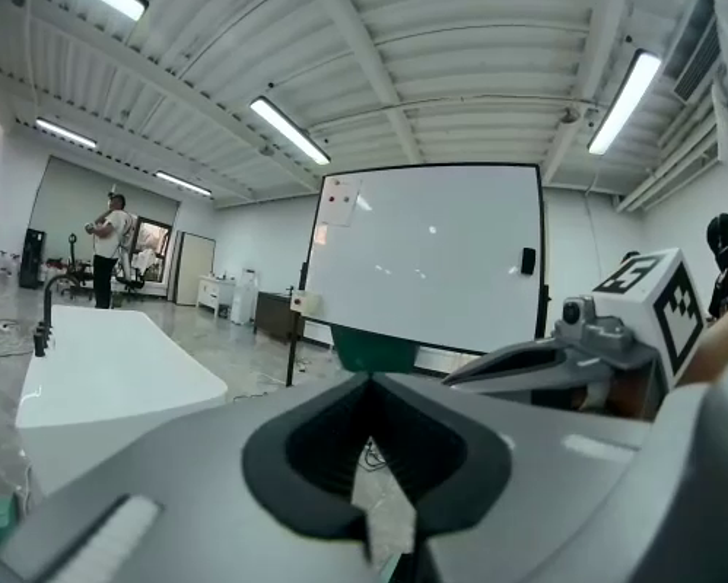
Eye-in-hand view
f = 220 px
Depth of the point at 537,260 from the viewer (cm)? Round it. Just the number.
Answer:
74
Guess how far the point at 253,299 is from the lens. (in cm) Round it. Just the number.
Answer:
418
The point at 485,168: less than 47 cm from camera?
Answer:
nope
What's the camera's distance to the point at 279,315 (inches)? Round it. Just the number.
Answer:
133
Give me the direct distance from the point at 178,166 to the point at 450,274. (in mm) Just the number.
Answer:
4607
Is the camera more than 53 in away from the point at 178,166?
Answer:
yep
